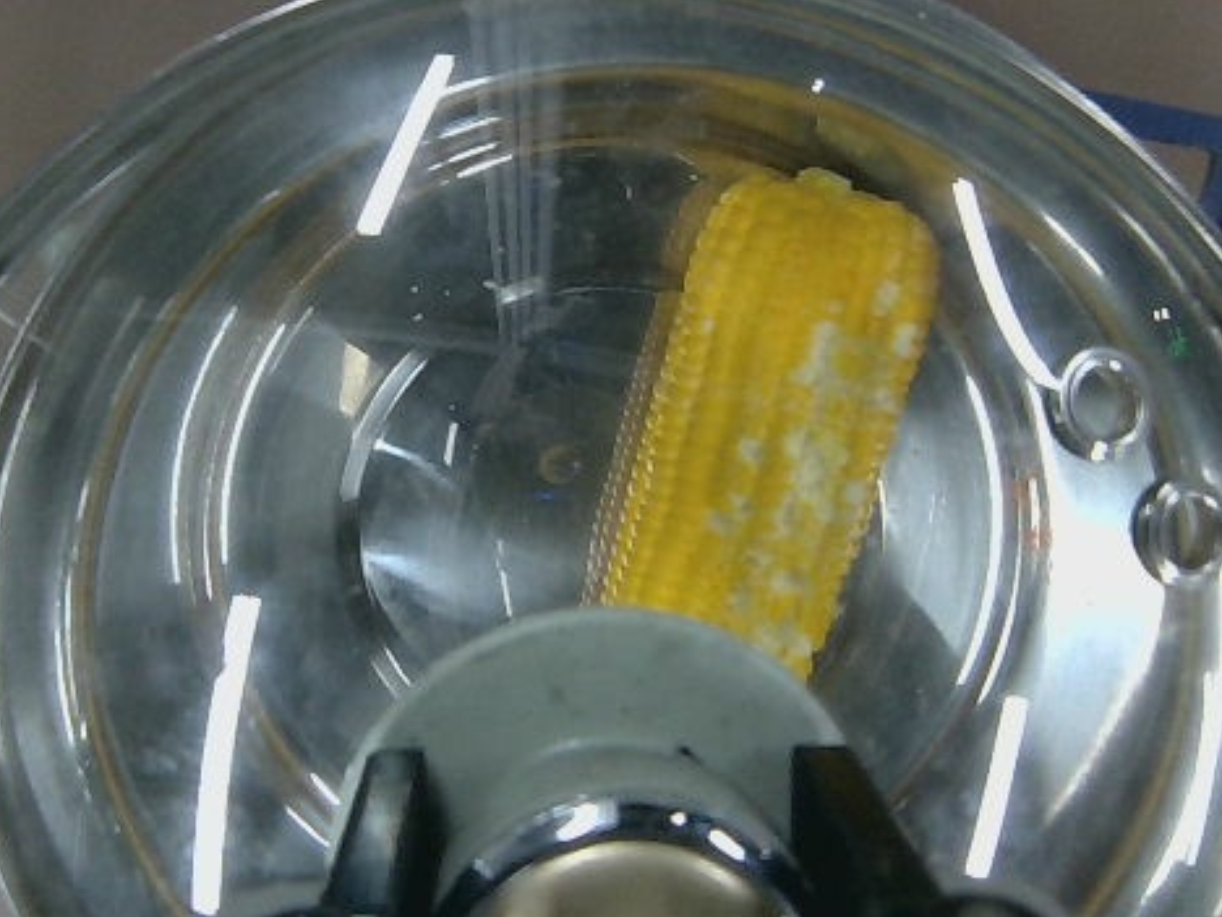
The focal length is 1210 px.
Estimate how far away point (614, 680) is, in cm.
15.0
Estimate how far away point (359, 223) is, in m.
0.228
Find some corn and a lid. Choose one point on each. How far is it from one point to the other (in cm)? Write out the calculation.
Corn: pixel (792, 348), depth ≈ 24.4 cm
Lid: pixel (246, 416), depth ≈ 24.0 cm
Difference in the image plane ≈ 10.9 cm
Depth difference = 24.4 - 24.0 = 0.4 cm
Total distance = √(difference in the image plane² + depth difference²) = √(10.9² + 0.4²) = 10.9 cm
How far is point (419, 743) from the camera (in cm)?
14.8
